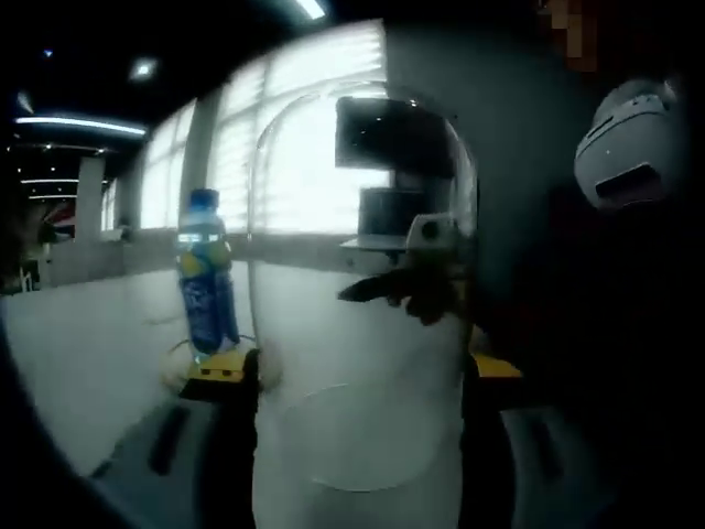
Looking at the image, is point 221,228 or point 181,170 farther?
point 181,170

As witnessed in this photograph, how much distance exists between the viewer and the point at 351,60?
1363 mm

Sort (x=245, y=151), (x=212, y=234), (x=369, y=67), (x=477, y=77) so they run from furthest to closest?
(x=245, y=151)
(x=369, y=67)
(x=477, y=77)
(x=212, y=234)

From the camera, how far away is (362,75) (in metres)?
1.343

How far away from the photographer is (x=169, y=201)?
7.341 ft

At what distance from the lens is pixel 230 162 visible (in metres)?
1.810

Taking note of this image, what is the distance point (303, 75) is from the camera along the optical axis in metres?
1.512

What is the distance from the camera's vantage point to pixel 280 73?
1586 mm

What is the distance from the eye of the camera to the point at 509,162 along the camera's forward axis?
1.002m

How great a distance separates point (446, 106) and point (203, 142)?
2.432 m

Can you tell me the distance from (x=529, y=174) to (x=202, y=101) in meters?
3.457

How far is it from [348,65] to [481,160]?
1258mm

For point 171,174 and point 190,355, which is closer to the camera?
point 190,355

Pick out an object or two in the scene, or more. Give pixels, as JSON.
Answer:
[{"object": "clear dome cover", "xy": [364, 285]}]

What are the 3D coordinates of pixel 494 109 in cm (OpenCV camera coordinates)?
(79.6, -85.7, 100.4)

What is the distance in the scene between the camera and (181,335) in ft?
1.014

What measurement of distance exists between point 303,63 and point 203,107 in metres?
1.515

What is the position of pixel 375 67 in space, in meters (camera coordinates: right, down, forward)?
(0.119, -1.377, 1.306)
